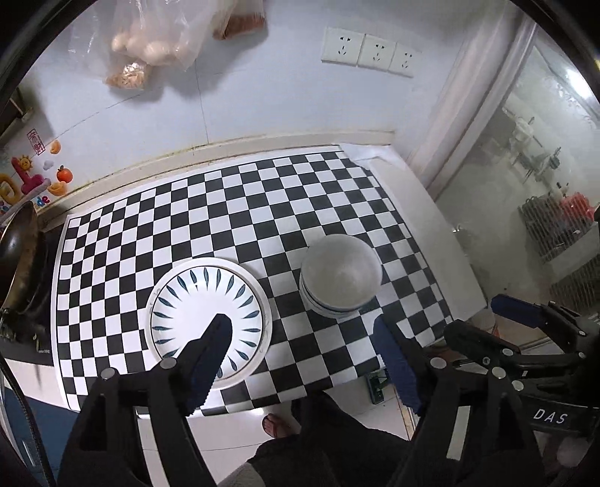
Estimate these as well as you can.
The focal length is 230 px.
> what is distance of the spot at pixel 200,296 to the camera
The depth is 340 mm.
> Camera distance of the spot at pixel 360,411?
Depth: 920 mm.
> Is the spot at pixel 320,324 in excess of 890 mm from the lens? Answer yes or no.
no
> the spot at pixel 494,266 further from lens than the spot at pixel 411,152
Answer yes or no.
no
